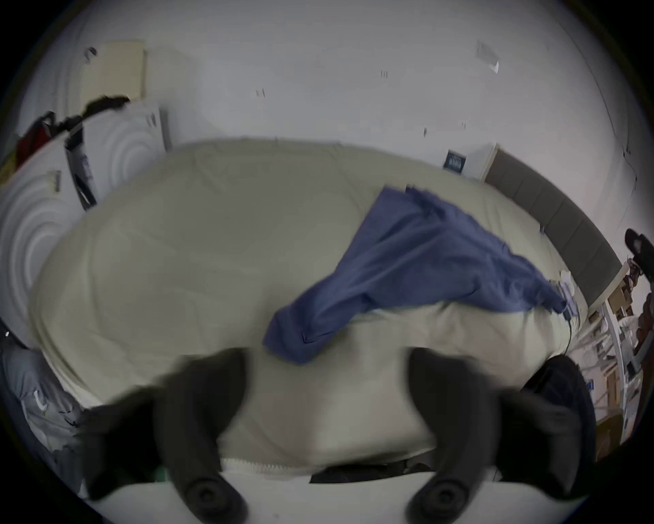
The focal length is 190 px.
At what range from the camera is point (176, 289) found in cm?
19.7

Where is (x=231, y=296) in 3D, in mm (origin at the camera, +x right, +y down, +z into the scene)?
(-112, 39, 206)

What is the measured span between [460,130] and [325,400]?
1.519 m

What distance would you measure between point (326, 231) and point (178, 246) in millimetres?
237

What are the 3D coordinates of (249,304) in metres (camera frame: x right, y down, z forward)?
(-0.088, 0.046, 0.205)

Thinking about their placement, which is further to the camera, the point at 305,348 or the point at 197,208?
the point at 197,208

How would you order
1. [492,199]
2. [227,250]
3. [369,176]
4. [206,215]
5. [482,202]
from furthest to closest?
[492,199], [482,202], [369,176], [206,215], [227,250]

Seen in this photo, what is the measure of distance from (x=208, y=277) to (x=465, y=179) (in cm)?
124.1

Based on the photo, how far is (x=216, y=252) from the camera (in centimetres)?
24.5

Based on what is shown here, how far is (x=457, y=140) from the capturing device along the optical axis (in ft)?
3.062

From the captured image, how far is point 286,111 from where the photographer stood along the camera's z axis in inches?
32.74

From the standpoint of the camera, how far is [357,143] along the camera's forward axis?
909mm

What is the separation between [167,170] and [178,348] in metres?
0.578

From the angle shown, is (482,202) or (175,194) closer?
(175,194)

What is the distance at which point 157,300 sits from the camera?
18.1cm

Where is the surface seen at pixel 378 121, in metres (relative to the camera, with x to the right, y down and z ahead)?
(0.295, -0.808, 0.890)

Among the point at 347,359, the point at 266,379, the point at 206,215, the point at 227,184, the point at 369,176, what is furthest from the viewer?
the point at 369,176

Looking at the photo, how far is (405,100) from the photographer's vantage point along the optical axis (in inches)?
31.04

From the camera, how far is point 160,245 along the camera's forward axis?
0.236 metres

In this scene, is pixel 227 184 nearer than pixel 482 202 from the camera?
Yes

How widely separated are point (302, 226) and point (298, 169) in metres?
0.259

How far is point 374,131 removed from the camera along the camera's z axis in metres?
0.938

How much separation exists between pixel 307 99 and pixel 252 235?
38.50 inches
